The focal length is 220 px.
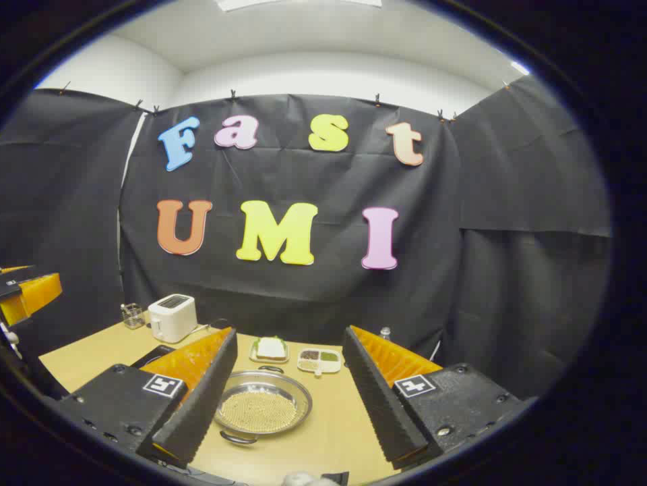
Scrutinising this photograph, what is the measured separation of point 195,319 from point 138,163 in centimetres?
109.3

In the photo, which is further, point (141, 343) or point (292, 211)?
point (292, 211)

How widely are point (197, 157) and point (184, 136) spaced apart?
8.43 inches

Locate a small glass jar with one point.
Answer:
(132,315)

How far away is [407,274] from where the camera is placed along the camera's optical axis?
0.960 meters

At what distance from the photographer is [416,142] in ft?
3.161

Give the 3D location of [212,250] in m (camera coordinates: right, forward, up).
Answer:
(-0.517, 0.922, -0.040)

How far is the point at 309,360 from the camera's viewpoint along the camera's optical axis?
67.5 centimetres

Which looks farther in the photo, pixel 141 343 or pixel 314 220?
pixel 314 220

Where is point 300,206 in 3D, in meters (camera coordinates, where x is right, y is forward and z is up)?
(-0.100, 0.972, 0.187)

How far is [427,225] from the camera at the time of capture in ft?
3.152

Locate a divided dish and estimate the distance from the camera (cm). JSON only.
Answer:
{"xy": [319, 359], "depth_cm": 69.2}

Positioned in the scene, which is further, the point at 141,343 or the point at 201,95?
the point at 201,95

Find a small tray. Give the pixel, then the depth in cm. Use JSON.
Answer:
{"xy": [270, 360], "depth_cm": 64.4}

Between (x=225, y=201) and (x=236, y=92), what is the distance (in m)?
0.851

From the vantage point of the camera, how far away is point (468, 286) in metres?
0.848

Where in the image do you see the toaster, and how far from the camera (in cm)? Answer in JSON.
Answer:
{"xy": [172, 316], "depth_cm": 60.5}

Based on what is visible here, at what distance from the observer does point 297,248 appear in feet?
3.150

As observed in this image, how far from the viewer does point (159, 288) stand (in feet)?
2.888

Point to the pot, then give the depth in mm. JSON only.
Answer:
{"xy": [262, 408], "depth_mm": 406}

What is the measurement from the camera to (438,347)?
0.944 m

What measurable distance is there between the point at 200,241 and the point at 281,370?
2.414 ft
